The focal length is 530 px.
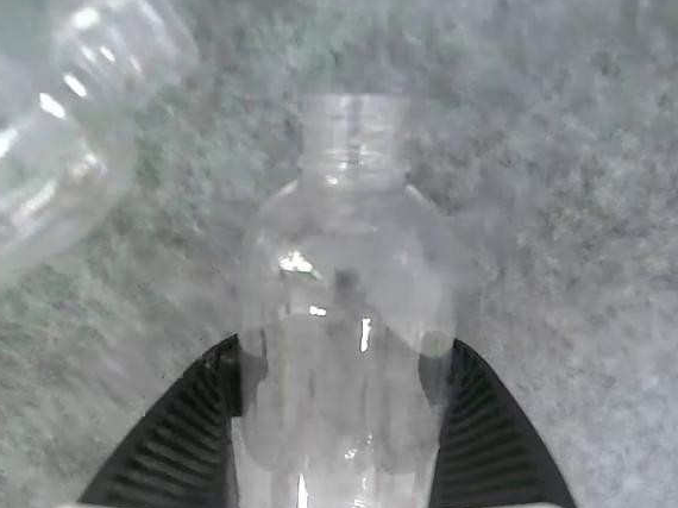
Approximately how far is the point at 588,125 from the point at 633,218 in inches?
0.97

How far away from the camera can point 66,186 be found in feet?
0.372

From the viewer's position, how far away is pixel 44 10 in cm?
10.2

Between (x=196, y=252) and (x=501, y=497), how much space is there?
78 mm

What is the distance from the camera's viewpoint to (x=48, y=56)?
10.4 cm

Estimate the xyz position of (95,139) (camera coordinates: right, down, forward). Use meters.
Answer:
(-0.048, -0.023, 0.110)

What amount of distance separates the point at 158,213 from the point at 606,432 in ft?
0.412

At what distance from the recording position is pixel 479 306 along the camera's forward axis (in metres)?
0.125

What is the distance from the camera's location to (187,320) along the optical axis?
0.125m

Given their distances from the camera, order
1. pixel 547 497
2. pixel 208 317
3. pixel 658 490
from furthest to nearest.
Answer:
pixel 658 490 > pixel 208 317 > pixel 547 497

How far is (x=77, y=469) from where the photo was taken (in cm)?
14.1

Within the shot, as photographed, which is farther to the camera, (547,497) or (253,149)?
(253,149)

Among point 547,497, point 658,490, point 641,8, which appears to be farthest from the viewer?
point 658,490

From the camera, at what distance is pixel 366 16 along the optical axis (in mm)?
103

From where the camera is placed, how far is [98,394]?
132 millimetres

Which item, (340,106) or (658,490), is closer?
(340,106)

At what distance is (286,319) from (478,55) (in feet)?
0.219

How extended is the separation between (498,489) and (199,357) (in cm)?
7.5

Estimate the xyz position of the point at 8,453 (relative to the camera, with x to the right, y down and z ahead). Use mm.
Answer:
(-83, 50, 138)

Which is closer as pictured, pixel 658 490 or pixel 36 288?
pixel 36 288

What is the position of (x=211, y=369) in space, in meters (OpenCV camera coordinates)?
(-0.026, 0.024, 0.112)

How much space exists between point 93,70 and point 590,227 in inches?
4.26

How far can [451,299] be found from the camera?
0.119 meters
